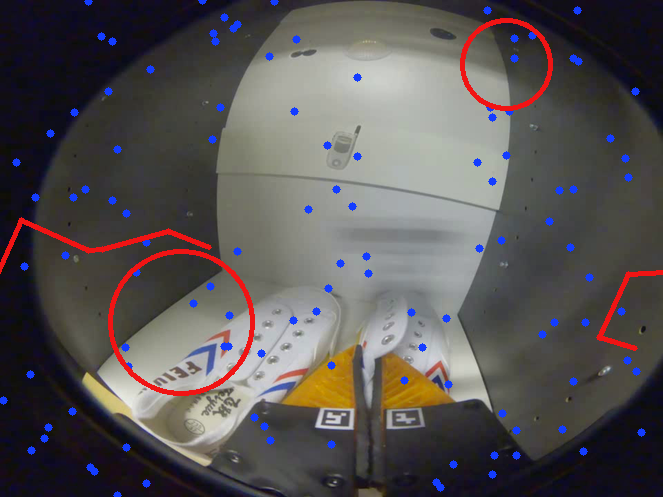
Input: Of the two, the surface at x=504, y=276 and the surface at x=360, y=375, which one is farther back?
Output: Looks like the surface at x=504, y=276.
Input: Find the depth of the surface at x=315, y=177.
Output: Its depth is about 23.2 centimetres.
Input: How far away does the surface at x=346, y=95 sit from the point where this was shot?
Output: It's about 19.0 centimetres away.
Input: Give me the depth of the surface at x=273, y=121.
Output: Close to 21.8 centimetres.
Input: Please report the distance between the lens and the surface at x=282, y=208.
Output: Somewhere near 25.4 centimetres.
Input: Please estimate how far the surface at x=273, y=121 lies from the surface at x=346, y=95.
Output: Just about 8.8 centimetres.
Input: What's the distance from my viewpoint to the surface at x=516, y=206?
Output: Depth: 15.0 centimetres.
